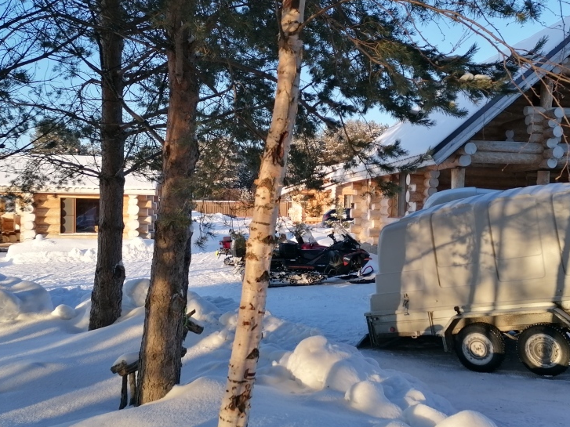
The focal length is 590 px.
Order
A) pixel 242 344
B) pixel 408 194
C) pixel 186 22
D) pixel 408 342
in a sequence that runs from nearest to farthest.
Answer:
pixel 242 344 < pixel 186 22 < pixel 408 342 < pixel 408 194

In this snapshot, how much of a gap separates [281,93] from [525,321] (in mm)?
5951

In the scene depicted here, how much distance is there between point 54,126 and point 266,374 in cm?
437

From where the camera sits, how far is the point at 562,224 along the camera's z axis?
7444mm

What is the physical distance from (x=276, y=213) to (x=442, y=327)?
19.5 feet

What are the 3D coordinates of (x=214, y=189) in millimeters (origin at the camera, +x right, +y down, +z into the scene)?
(-551, -184, 4665)

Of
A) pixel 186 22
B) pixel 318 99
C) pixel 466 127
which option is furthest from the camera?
pixel 466 127

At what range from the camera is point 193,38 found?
496 centimetres

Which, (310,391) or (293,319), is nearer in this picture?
(310,391)

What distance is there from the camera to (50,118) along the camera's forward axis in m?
8.11

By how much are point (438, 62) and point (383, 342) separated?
17.7ft

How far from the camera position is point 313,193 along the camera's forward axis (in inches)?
257

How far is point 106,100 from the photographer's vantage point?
8.26 m

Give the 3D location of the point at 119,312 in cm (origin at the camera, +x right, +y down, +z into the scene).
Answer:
(-269, 161, 975)

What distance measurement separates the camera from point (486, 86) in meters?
3.62

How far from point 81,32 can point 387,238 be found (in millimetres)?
5133

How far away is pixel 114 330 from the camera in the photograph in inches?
343

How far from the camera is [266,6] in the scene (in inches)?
233

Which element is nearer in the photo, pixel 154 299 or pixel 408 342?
pixel 154 299

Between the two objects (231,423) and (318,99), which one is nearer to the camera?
(231,423)

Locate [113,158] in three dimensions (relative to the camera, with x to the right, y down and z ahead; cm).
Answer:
(-265, -85, 931)

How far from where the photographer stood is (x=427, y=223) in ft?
28.3

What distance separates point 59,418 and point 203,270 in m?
13.0
